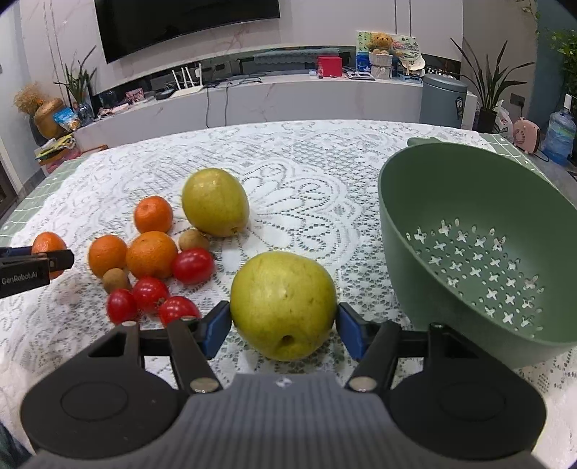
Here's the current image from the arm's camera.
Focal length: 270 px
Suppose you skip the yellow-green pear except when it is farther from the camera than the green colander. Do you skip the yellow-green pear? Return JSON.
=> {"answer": "yes"}
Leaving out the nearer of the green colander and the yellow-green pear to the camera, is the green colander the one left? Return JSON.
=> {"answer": "yes"}
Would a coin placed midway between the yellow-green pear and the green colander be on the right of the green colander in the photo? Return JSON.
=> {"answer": "no"}
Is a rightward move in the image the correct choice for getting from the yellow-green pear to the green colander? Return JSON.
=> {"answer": "yes"}
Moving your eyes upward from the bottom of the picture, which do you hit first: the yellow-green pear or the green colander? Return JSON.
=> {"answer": "the yellow-green pear"}
